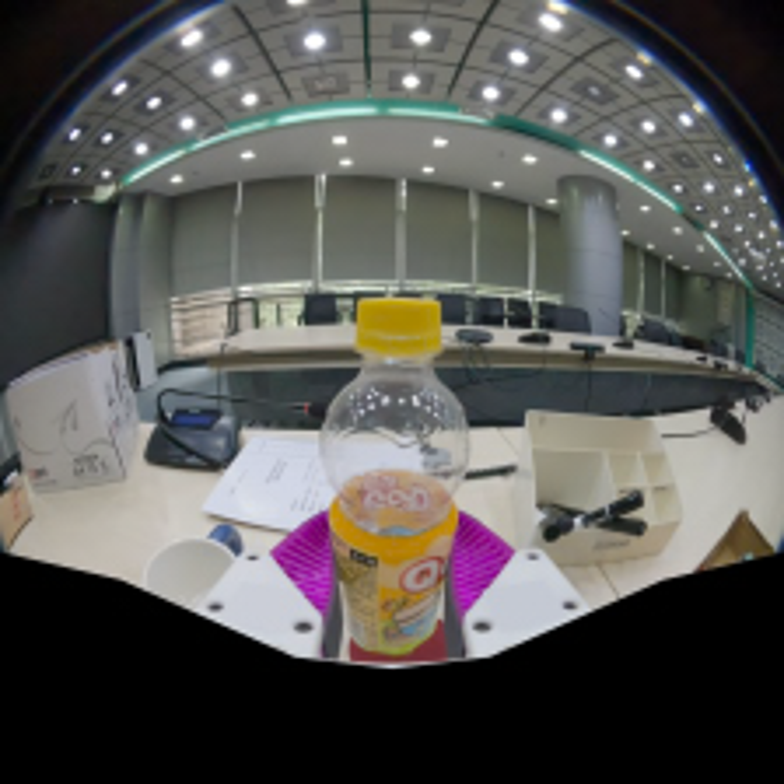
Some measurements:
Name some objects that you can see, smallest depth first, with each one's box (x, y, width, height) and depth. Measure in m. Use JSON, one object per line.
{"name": "white paper cup", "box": [144, 539, 90, 70], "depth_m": 0.184}
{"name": "white storage box", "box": [518, 410, 164, 157], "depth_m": 0.315}
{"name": "white paper sheet", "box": [203, 438, 129, 94], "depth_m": 0.390}
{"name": "black office chair", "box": [553, 304, 39, 32], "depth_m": 2.876}
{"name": "black office chair", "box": [301, 294, 39, 32], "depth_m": 4.387}
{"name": "black office chair", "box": [228, 298, 31, 38], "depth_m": 4.474}
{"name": "black office chair", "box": [438, 294, 28, 32], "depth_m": 4.747}
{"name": "black office chair", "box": [476, 298, 28, 28], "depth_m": 5.117}
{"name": "black office chair", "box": [508, 298, 24, 31], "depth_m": 5.388}
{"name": "black office chair", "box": [539, 301, 17, 28], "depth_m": 5.535}

